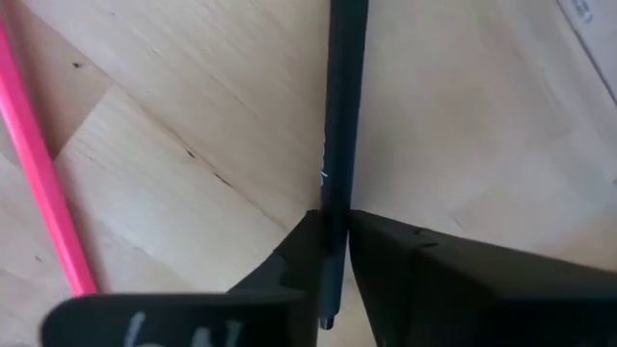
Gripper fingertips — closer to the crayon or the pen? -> The pen.
